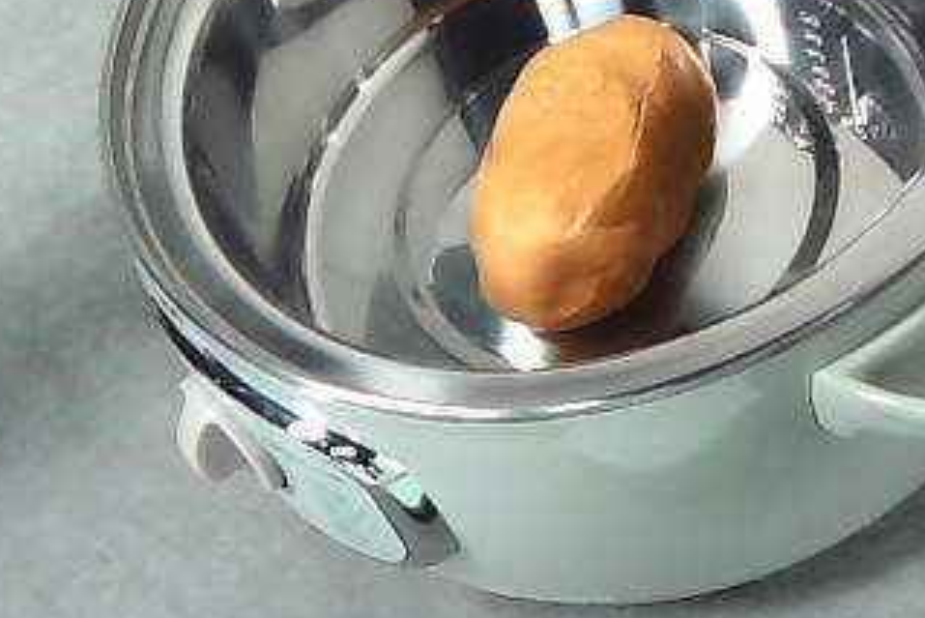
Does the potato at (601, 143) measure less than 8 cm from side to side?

yes

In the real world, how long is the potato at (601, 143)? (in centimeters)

8.8 cm

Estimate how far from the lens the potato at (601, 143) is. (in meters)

0.336 m

